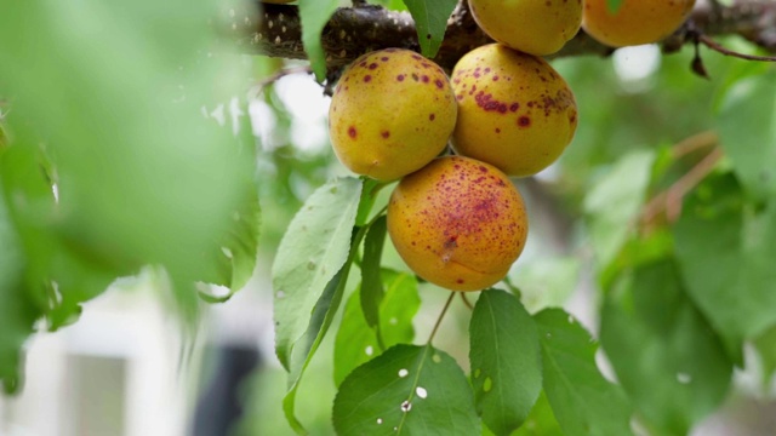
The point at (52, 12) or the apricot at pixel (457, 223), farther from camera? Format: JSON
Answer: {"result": "apricot at pixel (457, 223)"}
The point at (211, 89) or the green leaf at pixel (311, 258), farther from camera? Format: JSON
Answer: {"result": "green leaf at pixel (311, 258)"}
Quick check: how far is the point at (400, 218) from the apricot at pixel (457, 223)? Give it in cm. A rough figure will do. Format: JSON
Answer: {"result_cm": 2}
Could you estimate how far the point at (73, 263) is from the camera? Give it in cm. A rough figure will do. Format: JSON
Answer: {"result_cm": 27}
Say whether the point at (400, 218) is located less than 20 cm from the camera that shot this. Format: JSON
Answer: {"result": false}
